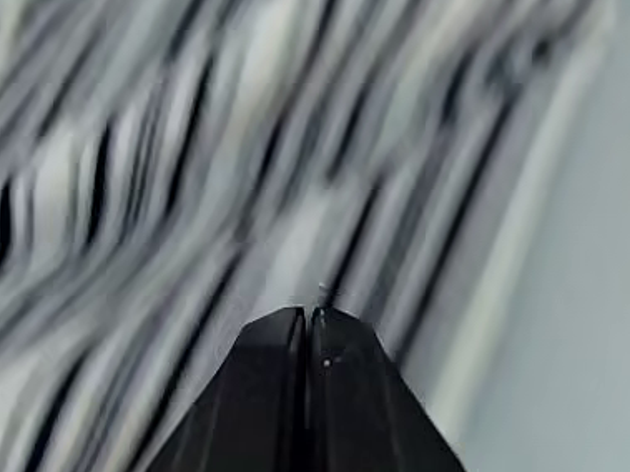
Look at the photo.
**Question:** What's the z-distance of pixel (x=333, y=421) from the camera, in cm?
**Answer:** About 6.0 cm

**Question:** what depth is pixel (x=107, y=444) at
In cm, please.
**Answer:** About 10.3 cm

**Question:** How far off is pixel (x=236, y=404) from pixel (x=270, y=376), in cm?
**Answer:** About 0.6 cm

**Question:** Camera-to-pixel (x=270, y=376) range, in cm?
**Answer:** About 6.7 cm

